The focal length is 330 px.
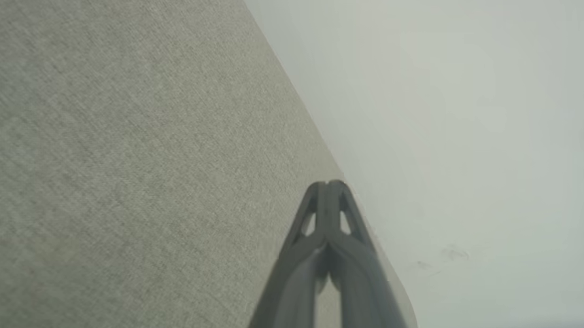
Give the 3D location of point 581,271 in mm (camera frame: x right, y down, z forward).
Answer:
(809, 306, 800)

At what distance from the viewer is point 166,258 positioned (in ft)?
0.618

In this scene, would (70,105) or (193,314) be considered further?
(193,314)

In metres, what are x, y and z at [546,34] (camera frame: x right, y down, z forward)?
(0.424, -0.219, 0.493)

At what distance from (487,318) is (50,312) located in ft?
4.055

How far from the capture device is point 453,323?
106.8 cm

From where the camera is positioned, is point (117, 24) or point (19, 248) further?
point (117, 24)

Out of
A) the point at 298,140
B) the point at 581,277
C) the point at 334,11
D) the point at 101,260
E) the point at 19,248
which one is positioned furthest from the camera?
the point at 581,277

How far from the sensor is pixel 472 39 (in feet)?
1.725

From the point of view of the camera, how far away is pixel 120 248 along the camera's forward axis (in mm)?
170

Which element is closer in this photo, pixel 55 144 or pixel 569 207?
pixel 55 144

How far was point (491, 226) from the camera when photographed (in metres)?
0.768

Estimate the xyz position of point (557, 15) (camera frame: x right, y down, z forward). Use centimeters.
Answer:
(42.8, -24.4, 47.2)

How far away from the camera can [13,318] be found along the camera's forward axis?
0.133 metres

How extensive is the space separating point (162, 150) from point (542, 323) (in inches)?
49.43

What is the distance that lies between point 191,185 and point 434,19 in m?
0.496

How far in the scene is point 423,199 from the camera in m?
0.757

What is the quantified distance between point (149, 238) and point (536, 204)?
83.0 centimetres

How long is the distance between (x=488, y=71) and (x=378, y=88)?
20.0cm

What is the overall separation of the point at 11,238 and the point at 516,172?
31.20 inches

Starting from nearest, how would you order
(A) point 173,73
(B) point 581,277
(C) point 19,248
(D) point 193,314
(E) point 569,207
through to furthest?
(C) point 19,248 → (D) point 193,314 → (A) point 173,73 → (E) point 569,207 → (B) point 581,277

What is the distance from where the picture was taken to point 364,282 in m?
0.067

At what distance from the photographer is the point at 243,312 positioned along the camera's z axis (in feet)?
0.732
